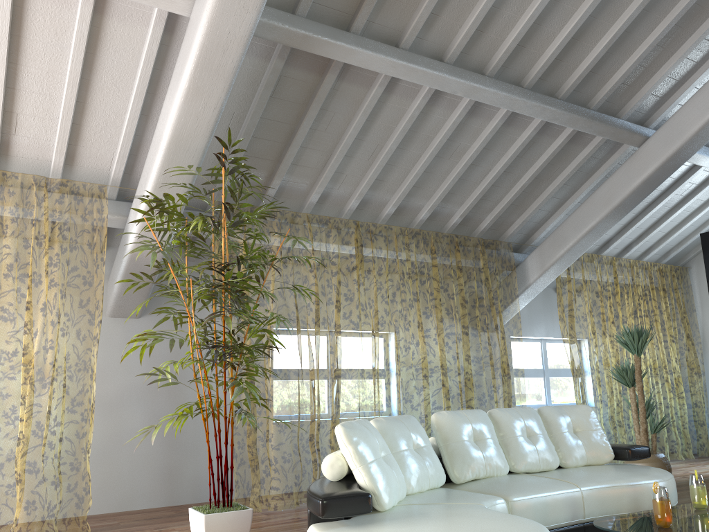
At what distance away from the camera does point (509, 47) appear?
4822 millimetres

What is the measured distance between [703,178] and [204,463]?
20.9ft

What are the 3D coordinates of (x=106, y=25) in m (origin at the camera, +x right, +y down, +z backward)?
(-1.59, -1.54, -3.92)

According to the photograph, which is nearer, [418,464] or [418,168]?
[418,464]

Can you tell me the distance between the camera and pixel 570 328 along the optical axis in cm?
1718

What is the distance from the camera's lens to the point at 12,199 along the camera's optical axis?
1078 centimetres

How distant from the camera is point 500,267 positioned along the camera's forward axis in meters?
11.6

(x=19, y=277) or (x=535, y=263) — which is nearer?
(x=535, y=263)

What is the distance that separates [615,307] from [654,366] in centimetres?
626

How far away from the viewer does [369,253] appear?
11.1m

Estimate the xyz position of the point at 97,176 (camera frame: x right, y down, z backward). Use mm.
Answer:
(-2048, -708, -4889)

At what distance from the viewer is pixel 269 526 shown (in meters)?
4.43

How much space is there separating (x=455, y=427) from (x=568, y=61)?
329 cm

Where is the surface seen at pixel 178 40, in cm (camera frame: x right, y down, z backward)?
(-119, -152, -413)

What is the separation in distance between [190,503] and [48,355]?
5.59 m

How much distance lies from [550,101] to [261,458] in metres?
7.40

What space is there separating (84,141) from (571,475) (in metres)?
4.10

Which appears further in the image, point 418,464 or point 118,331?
point 118,331

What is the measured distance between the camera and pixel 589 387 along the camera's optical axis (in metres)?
12.7

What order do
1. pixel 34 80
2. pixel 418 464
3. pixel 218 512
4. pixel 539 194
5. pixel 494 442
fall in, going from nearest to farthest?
pixel 418 464
pixel 218 512
pixel 494 442
pixel 34 80
pixel 539 194

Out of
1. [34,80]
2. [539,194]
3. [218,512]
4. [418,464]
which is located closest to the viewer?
[418,464]

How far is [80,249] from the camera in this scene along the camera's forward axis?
11.0 metres

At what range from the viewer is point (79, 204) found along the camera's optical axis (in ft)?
35.9
